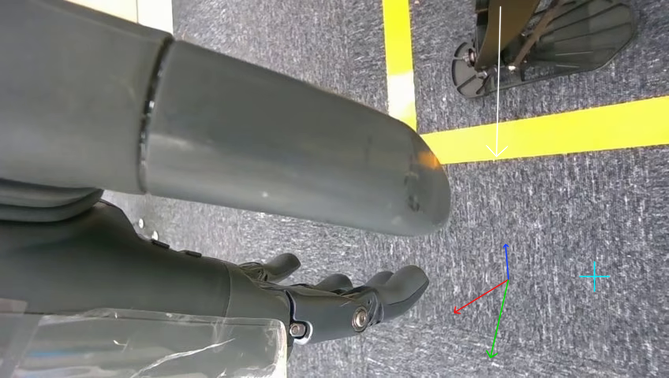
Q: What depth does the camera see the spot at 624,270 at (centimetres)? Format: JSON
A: {"estimate_cm": 45.2}
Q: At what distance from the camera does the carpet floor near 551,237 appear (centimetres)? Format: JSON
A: {"estimate_cm": 50.6}
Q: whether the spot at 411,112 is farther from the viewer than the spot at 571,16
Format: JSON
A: {"estimate": true}
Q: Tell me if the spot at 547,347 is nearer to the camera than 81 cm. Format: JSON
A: {"estimate": true}
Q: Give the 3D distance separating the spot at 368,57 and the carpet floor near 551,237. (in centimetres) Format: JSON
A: {"estimate_cm": 47.4}
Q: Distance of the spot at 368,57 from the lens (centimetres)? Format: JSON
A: {"estimate_cm": 70.3}
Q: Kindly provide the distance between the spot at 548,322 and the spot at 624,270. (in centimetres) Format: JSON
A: {"estimate_cm": 13.0}
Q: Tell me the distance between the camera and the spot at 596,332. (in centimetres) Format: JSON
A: {"estimate_cm": 47.7}
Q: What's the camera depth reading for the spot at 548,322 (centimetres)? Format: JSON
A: {"estimate_cm": 51.6}
